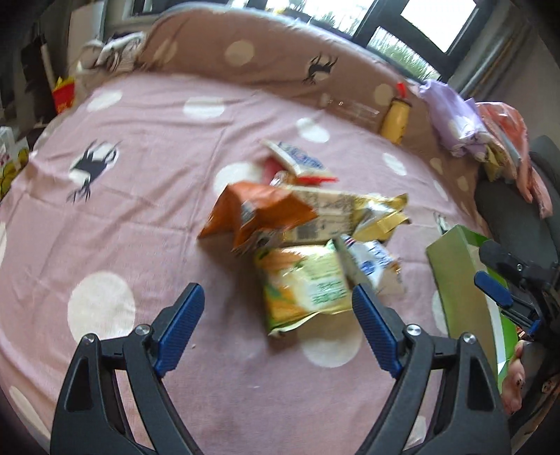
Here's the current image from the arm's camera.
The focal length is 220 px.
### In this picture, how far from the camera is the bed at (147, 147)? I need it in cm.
about 21.2 cm

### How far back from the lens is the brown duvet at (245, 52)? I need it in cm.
about 37.3 cm

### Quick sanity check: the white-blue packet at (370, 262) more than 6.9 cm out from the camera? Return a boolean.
true

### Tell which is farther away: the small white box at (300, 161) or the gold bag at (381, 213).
the small white box

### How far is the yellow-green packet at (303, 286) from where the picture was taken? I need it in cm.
about 17.0 cm

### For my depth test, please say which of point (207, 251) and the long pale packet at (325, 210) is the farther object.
the long pale packet at (325, 210)

